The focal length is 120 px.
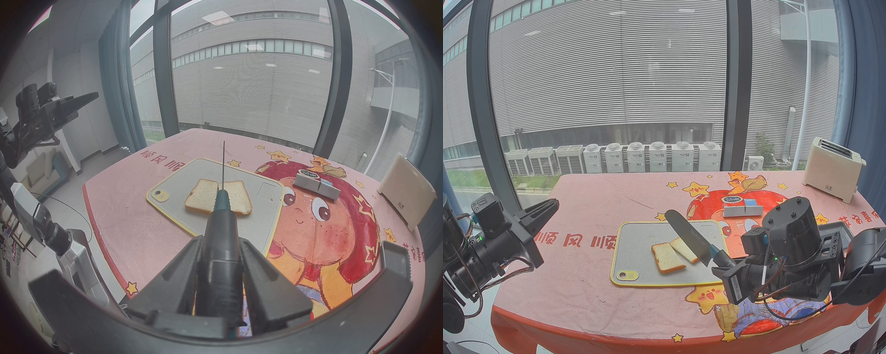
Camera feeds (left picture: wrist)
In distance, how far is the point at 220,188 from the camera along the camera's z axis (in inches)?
9.38

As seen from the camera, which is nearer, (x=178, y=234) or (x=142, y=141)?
(x=178, y=234)

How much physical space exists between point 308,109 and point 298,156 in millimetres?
518

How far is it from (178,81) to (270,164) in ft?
4.25

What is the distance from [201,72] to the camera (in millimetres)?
828

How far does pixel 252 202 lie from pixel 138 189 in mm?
257

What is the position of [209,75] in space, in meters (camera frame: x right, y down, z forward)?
(-0.099, -0.851, 0.816)

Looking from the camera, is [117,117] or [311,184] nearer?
[311,184]

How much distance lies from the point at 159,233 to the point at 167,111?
1.33m

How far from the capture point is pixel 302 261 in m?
0.13

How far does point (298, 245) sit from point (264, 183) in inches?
5.87

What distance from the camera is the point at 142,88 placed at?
127.6 centimetres

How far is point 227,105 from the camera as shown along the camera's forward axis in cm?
90.5

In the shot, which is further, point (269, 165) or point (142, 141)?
point (142, 141)

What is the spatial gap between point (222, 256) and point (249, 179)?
229 millimetres

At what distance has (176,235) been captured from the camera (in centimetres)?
17.1

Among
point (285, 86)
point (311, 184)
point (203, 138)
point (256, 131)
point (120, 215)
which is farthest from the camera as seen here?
point (256, 131)

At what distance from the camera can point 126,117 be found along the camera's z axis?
132.0 centimetres

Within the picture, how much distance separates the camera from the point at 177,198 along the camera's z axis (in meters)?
0.23

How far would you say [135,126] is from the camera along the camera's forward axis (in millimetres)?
1383

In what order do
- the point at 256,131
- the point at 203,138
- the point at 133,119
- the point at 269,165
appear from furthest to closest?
the point at 133,119
the point at 256,131
the point at 203,138
the point at 269,165

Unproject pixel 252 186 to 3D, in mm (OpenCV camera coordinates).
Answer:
(68, 21, 257)

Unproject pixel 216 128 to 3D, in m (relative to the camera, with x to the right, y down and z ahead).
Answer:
(-0.048, -0.456, 1.088)
